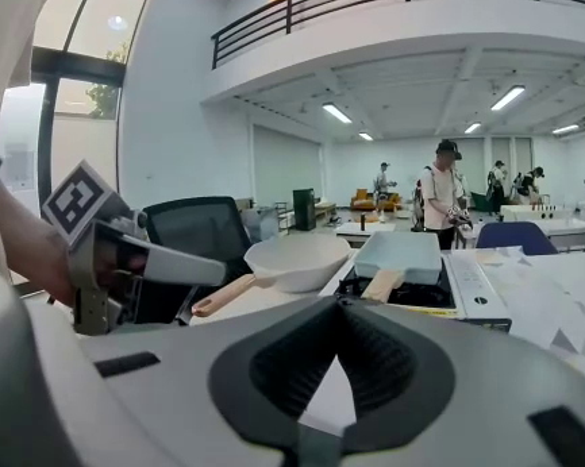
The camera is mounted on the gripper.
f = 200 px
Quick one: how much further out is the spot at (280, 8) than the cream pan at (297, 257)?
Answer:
45.8 in
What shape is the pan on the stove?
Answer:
The pan on the stove is rectangular.
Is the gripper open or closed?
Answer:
Slightly open
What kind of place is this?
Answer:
A large indoor workspace
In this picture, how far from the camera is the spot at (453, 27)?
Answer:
34.2 in
